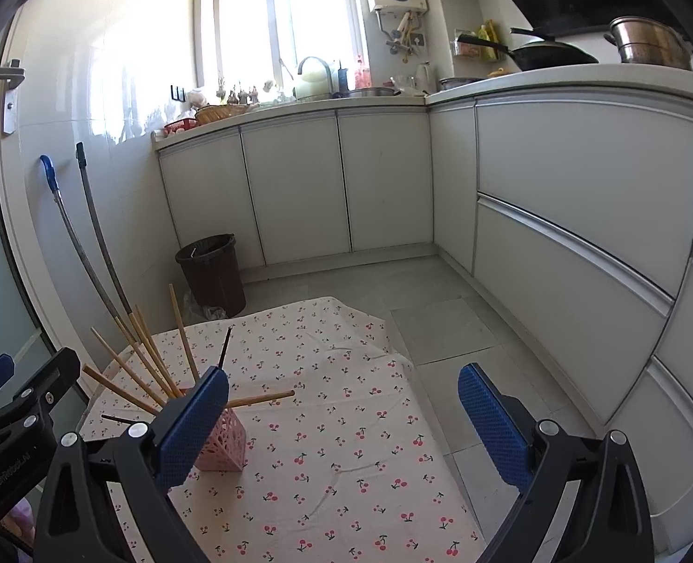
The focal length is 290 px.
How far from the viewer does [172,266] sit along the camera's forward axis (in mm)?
1085

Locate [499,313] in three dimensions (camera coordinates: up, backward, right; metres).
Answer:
(-0.112, -0.912, 0.542)

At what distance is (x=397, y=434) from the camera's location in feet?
1.069

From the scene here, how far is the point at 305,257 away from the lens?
1.305 meters

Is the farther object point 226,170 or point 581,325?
point 226,170

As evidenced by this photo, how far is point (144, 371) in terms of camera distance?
0.461 m

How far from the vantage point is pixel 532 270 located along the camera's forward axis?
0.651 metres

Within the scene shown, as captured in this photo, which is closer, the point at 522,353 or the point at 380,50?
the point at 522,353

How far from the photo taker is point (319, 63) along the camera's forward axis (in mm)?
1200

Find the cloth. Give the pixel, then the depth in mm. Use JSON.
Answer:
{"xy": [349, 470], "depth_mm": 287}

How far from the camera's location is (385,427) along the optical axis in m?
0.338

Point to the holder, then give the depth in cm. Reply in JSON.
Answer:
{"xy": [223, 447], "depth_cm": 26.2}

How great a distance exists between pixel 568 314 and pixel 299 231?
1.062 meters

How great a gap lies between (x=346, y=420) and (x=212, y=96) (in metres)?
1.860

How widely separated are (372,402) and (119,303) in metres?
0.824

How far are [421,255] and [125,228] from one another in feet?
4.235

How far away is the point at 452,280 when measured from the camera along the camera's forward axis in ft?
3.842

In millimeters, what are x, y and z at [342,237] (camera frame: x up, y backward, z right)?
(196, -1283, -19)

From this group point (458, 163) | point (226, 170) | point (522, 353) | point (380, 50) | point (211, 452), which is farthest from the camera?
point (380, 50)
